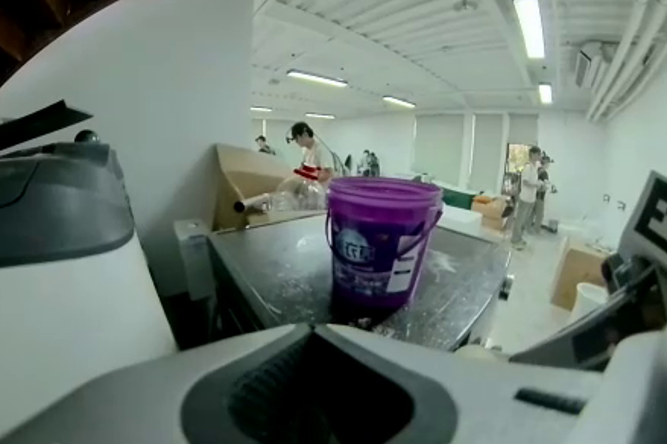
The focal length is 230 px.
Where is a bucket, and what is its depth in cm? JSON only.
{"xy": [382, 224], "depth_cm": 25.7}
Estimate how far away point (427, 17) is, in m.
1.847
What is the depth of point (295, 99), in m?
4.788
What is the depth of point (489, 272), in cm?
37.0
